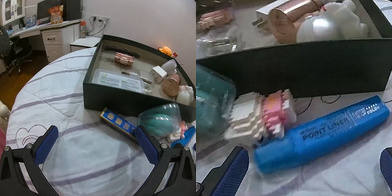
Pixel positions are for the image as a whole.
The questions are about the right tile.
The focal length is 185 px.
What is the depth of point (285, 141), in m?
0.119
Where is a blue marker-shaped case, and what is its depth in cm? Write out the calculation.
Position in the image: (322, 135)
Edges: (314, 119), (329, 154)
Size in the image = sqrt((329 - 314)^2 + (154 - 119)^2) = 38 px
Actual size: about 2.6 cm
Distance = focal length * actual size / size in the image = 185 * 2.6 / 38 = 12.7 cm
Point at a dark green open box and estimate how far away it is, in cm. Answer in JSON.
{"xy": [317, 66], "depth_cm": 12.9}
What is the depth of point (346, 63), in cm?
12.8
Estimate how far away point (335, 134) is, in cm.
12.1
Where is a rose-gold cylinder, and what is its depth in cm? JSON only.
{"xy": [293, 15], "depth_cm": 16.9}
